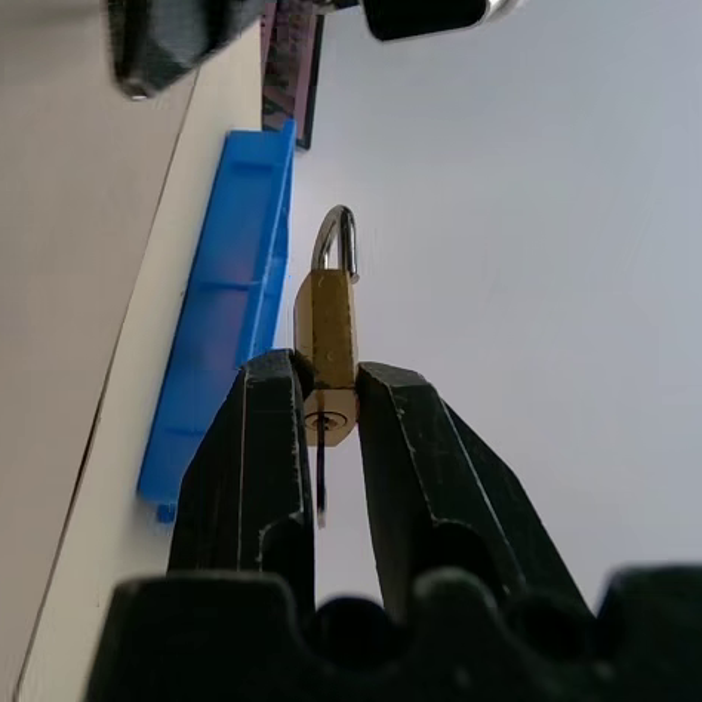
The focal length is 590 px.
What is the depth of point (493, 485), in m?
0.067
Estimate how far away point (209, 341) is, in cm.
41.5
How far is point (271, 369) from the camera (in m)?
0.094
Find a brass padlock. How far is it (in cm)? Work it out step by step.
Pixel: (326, 342)
Edge pixels: (295, 326), (354, 326)
Size in pixels = 354 − 295 = 59 px
Real size ≈ 1.1 cm
Depth = focal length × real size / size in pixels = 590 × 1.1 / 59 = 11.0 cm
